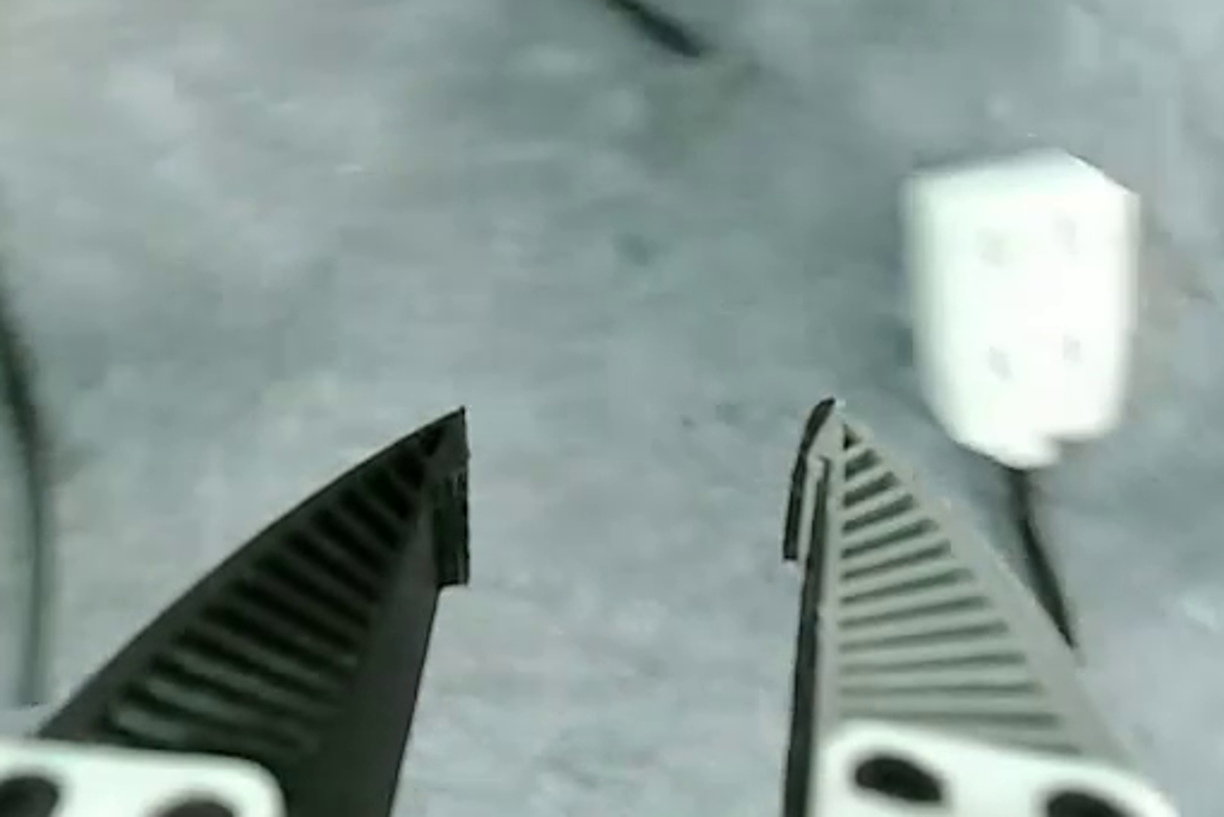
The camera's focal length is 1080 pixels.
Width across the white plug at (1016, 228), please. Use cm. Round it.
approx. 4 cm

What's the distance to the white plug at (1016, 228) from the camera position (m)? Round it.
approx. 0.19 m

